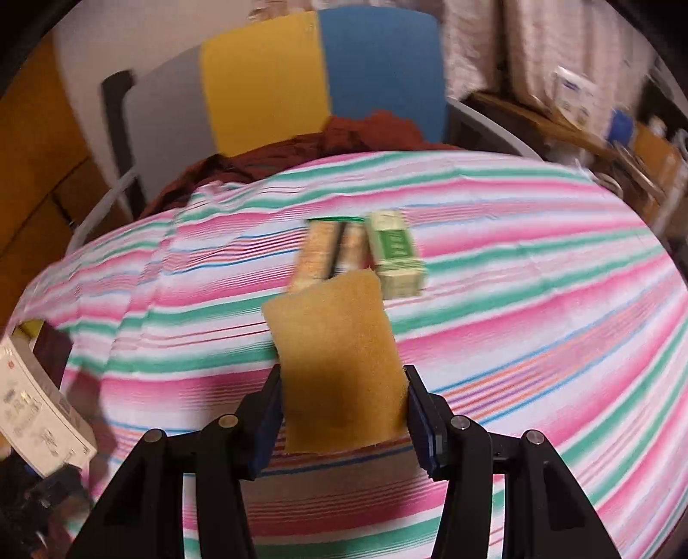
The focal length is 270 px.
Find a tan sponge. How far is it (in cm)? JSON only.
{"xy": [345, 387], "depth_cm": 9.8}
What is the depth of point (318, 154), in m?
0.53
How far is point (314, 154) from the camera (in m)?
0.53
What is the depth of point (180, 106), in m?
0.55
